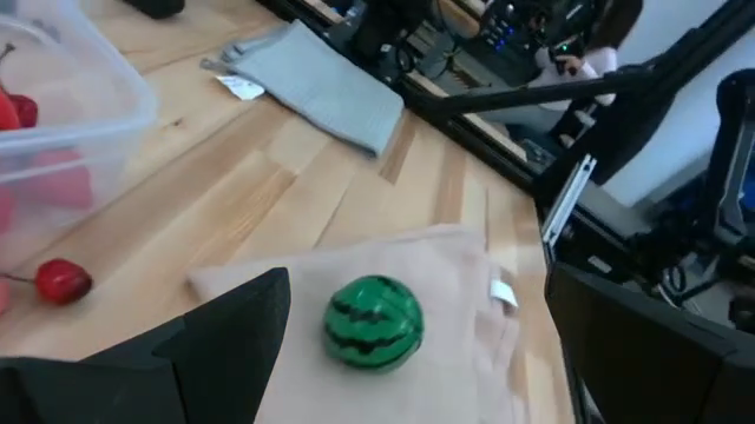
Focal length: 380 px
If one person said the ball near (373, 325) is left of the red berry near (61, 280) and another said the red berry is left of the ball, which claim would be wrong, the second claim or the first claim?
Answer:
The first claim.
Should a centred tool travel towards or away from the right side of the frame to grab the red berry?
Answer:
Away from.
